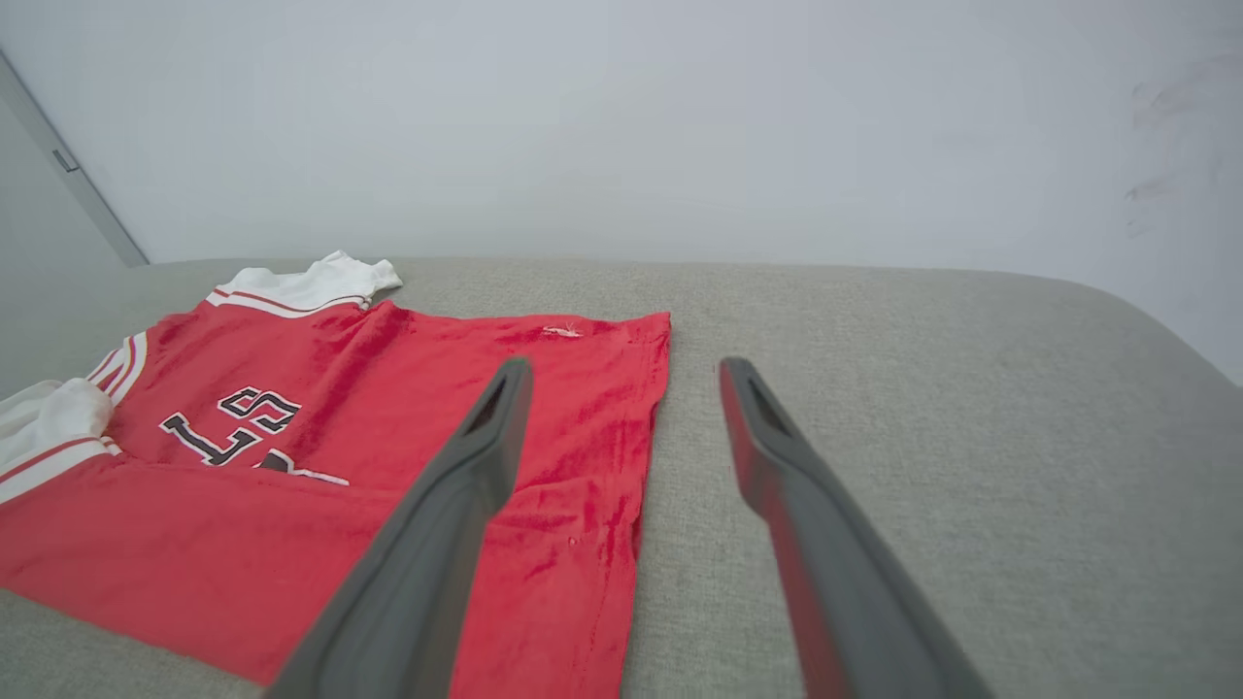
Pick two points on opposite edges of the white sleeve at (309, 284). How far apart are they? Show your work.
Actual size ~ 16.2 cm
Edges: (207, 298), (395, 274)
Apparent size = sqrt((395 - 207)**2 + (298 - 274)**2) = 190 px
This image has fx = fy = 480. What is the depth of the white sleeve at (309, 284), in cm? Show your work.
Depth = focal length * actual size / apparent size = 480 * 16.2 / 190 = 40.9 cm
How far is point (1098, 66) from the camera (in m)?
0.41
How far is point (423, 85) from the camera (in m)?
0.53
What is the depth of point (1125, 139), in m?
0.44
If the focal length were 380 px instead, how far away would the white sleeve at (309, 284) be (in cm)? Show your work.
Depth = focal length * actual size / apparent size = 380 * 16.2 / 190 = 32.4 cm
